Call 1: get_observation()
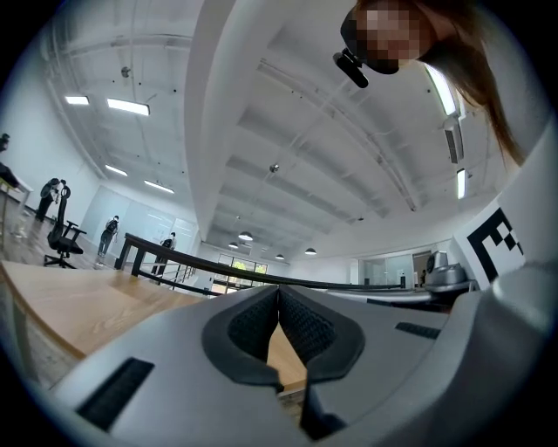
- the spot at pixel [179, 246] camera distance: 4.41 m
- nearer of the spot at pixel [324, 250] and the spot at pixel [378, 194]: The spot at pixel [378, 194]
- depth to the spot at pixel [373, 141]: 2.14 m
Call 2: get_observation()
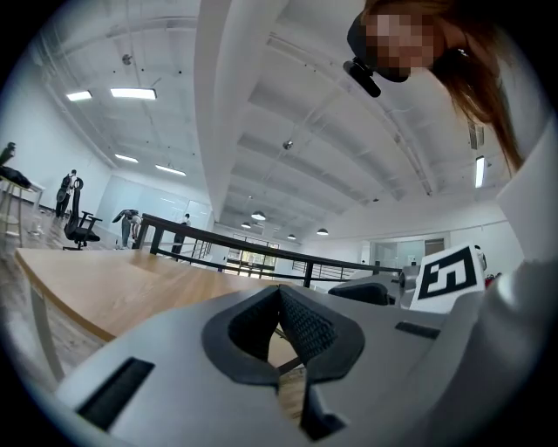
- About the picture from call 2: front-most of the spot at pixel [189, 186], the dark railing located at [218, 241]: The dark railing located at [218, 241]
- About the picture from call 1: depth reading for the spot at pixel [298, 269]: 6.56 m
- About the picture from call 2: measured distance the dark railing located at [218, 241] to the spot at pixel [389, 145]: 3.98 m
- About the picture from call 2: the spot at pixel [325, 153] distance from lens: 3.31 m
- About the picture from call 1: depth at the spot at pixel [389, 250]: 4.37 m
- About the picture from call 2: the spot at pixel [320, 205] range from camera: 5.83 m
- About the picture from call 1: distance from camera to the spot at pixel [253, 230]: 6.61 m
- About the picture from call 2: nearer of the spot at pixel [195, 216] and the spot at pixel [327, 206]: The spot at pixel [195, 216]
